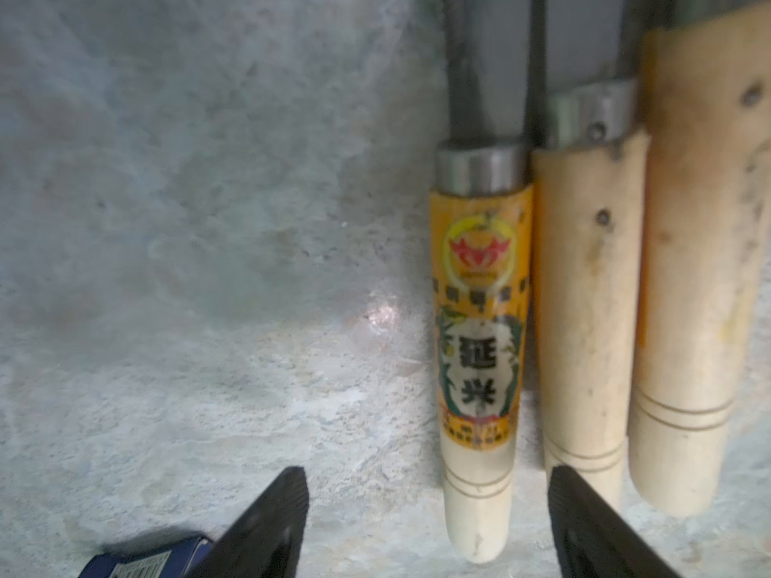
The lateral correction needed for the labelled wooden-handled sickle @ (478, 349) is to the right.
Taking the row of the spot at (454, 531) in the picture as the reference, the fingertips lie above it.
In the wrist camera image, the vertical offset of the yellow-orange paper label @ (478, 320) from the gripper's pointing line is 2.1 in up.
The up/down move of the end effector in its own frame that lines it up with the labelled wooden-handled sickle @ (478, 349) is 1.8 in up.
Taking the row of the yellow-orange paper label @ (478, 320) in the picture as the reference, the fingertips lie below it.
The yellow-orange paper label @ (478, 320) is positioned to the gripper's right.
